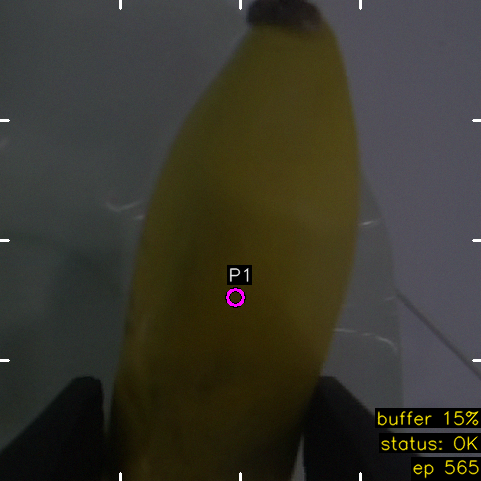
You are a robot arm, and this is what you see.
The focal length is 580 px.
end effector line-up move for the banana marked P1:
0cm to the right, then 4cm up
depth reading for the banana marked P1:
9cm
